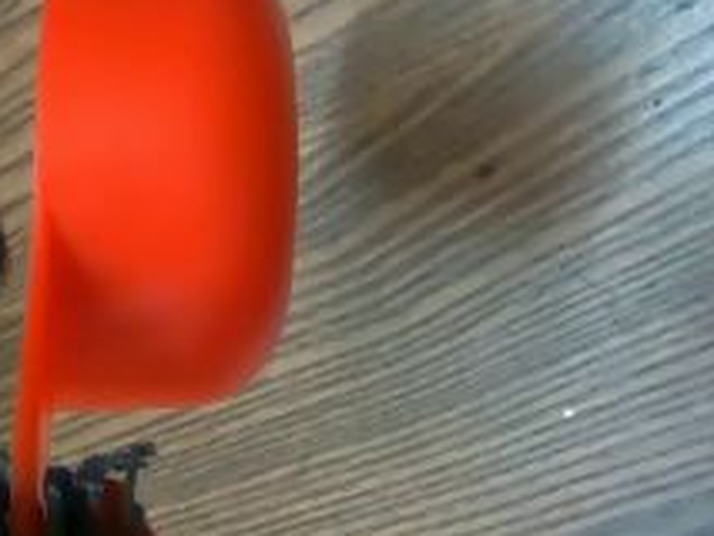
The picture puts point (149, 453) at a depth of 250 mm.
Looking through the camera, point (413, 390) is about 245 mm away.
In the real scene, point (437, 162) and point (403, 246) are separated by 19 mm, point to point.
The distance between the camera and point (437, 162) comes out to 236 mm.
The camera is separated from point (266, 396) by 259 mm.
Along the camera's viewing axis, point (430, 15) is 231 mm out.
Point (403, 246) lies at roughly 241 mm from the camera.
